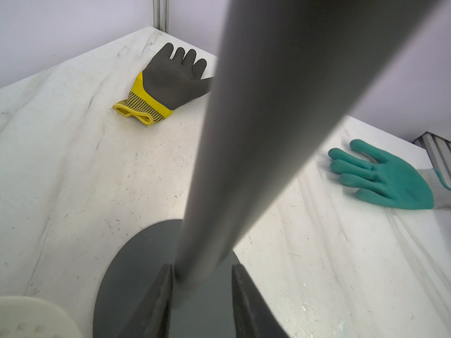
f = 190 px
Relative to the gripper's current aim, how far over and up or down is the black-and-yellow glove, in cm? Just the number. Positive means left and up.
(6.2, 5.9)
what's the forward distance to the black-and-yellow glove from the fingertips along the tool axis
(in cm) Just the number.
29.0
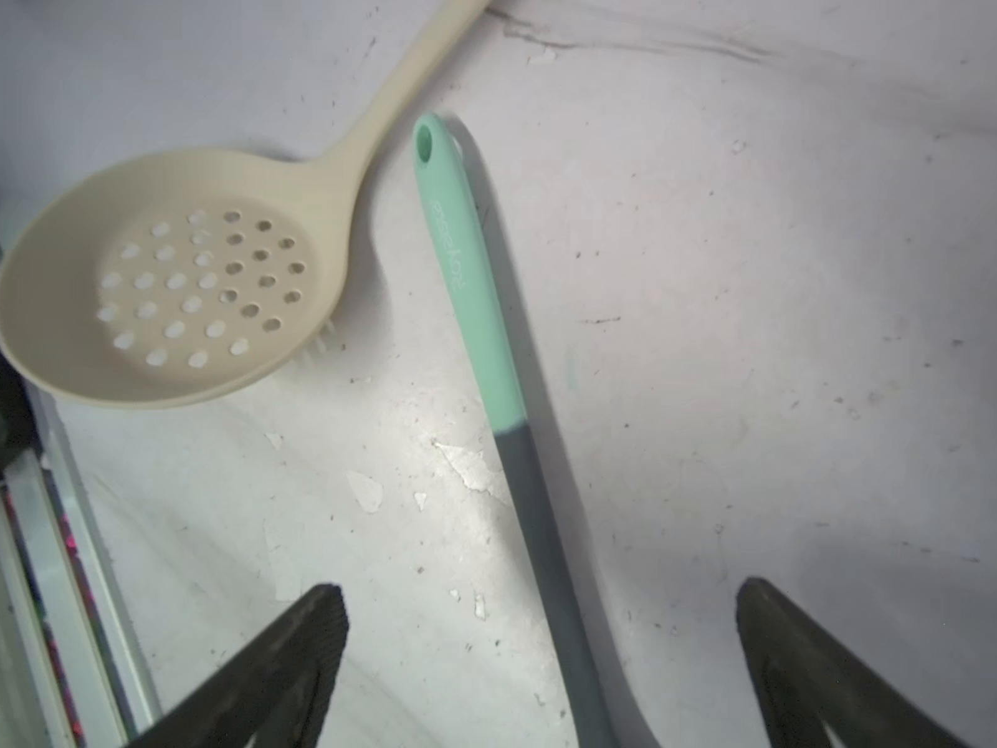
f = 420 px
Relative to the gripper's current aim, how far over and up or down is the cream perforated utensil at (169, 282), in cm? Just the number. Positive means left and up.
(13.6, 4.4)
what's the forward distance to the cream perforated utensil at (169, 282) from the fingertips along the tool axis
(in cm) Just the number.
8.7
